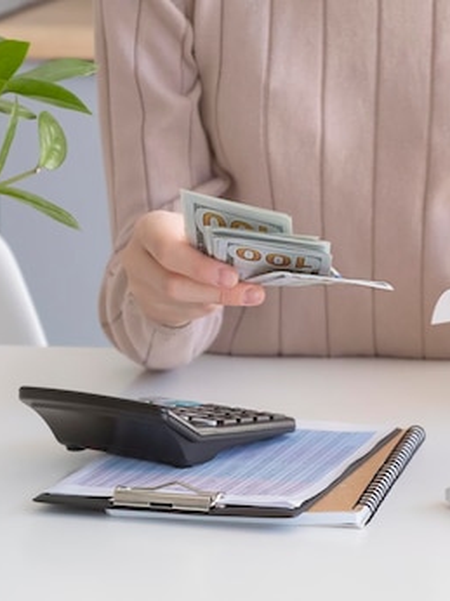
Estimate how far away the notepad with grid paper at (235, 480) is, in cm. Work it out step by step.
Edges: (56, 483), (398, 480)
Real size ≈ 25.3 cm
Apparent size = √((398 − 56)² + (483 − 480)²) = 342 px
Focal length ≈ 2720 px
Distance = focal length × real size ÷ apparent size = 2720 × 25.3 ÷ 342 = 201.2 cm
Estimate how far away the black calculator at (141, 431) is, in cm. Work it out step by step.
Edges: (18, 398), (296, 426)
Real size ≈ 21.2 cm
Apparent size = √((296 − 18)² + (426 − 398)²) = 279 px
Distance = focal length × real size ÷ apparent size = 2720 × 21.2 ÷ 279 = 206.7 cm
